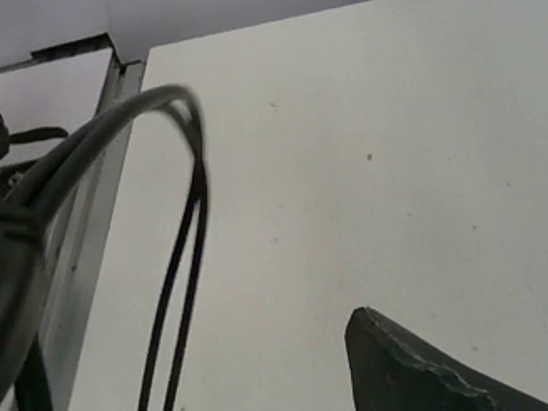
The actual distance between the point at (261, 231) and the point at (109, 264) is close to 4.6 inches.
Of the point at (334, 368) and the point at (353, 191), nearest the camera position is the point at (334, 368).
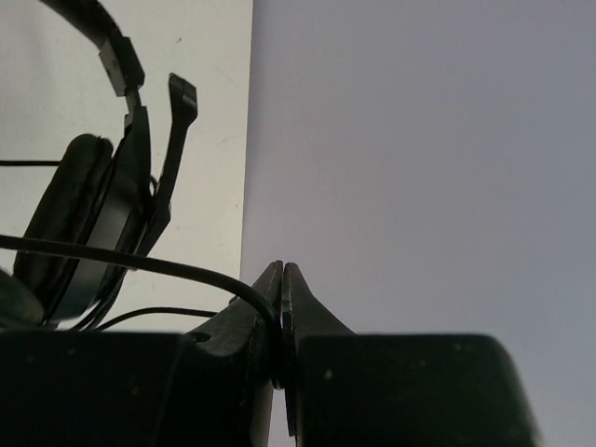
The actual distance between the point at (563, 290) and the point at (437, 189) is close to 9.2 inches.
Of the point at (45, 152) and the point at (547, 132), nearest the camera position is the point at (45, 152).
